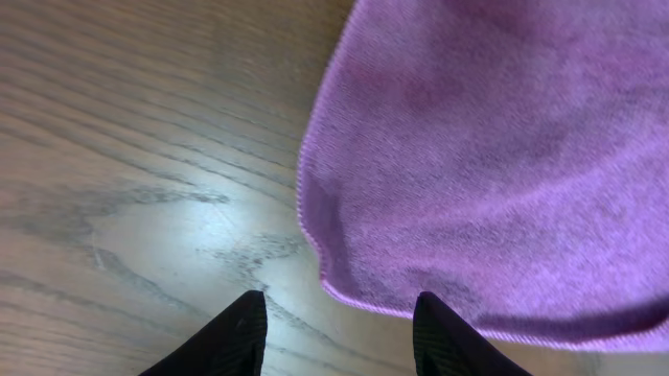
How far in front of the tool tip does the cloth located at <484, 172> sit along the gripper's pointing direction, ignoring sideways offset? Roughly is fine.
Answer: 9 cm
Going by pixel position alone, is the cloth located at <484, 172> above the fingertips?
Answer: yes
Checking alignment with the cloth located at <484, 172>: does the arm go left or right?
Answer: right
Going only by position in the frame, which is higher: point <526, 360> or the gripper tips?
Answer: the gripper tips
